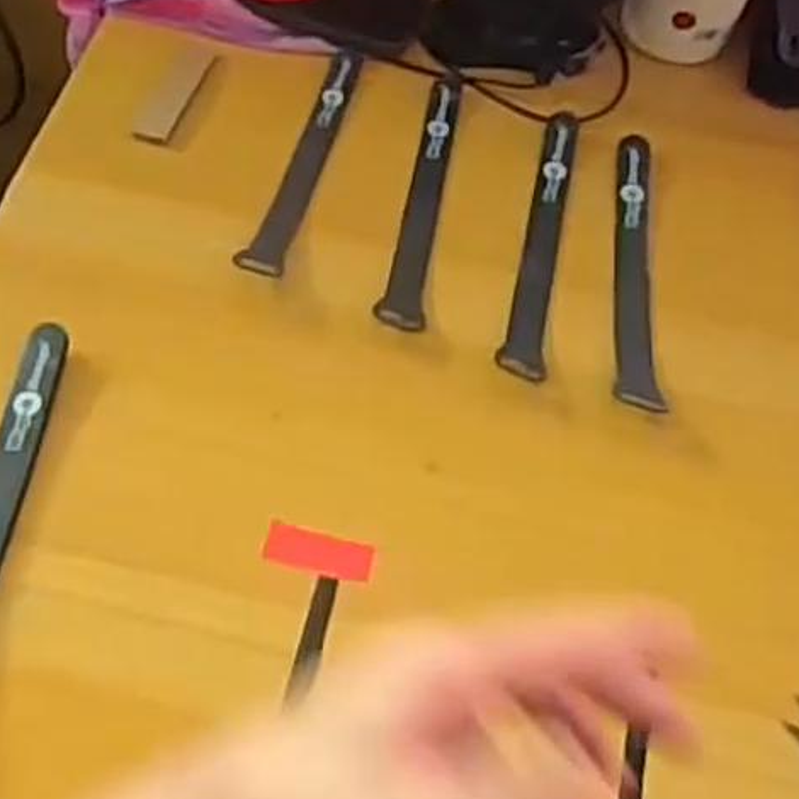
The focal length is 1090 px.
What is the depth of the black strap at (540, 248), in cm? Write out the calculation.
Edge pixels: (555, 115), (518, 379)
Physical span ≈ 14.8 cm
Span in pixels = √((555 - 518)² + (379 - 115)²) = 267 px
Distance from the camera = focal length × physical span / span in pixels = 1090 × 14.8 / 267 = 60.4 cm
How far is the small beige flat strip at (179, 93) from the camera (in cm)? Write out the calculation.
Edge pixels: (200, 51), (144, 144)
Physical span ≈ 6.5 cm
Span in pixels = √((200 - 144)² + (144 - 51)²) = 109 px
Distance from the camera = focal length × physical span / span in pixels = 1090 × 6.5 / 109 = 65.0 cm
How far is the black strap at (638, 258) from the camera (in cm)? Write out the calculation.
Edge pixels: (624, 136), (642, 411)
Physical span ≈ 15.1 cm
Span in pixels = √((642 - 624)² + (411 - 136)²) = 276 px
Distance from the camera = focal length × physical span / span in pixels = 1090 × 15.1 / 276 = 59.6 cm
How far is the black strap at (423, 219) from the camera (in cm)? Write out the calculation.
Edge pixels: (441, 77), (401, 333)
Physical span ≈ 14.8 cm
Span in pixels = √((441 - 401)² + (333 - 77)²) = 259 px
Distance from the camera = focal length × physical span / span in pixels = 1090 × 14.8 / 259 = 62.3 cm
